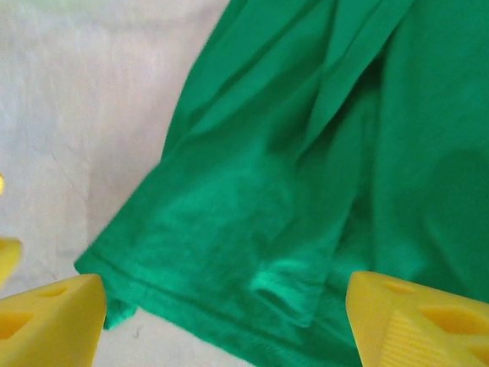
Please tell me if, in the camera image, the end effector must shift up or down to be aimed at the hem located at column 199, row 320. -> down
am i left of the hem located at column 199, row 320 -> no
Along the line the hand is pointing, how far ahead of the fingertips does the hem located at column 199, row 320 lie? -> about 0.073 m
